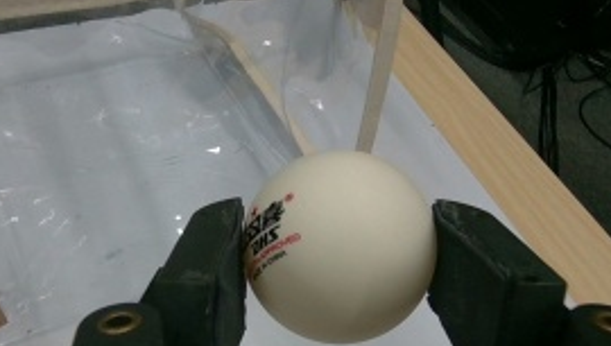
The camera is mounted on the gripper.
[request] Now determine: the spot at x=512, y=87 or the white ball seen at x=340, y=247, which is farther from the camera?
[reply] spot at x=512, y=87
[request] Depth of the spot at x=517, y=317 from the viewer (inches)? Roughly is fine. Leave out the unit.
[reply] 3
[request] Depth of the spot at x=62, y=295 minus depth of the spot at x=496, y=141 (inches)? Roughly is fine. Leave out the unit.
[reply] -7
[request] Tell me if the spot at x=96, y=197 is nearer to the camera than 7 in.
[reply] no
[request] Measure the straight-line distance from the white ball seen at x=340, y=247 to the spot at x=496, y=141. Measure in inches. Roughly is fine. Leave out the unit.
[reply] 17
